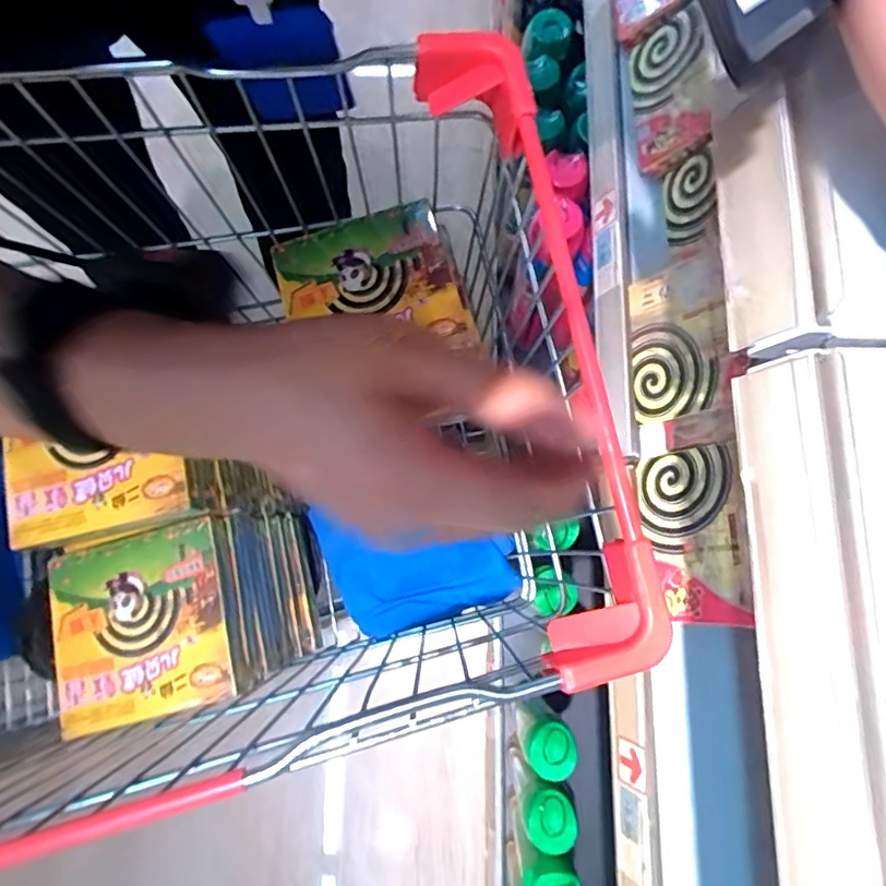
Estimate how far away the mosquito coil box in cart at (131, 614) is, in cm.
48.4
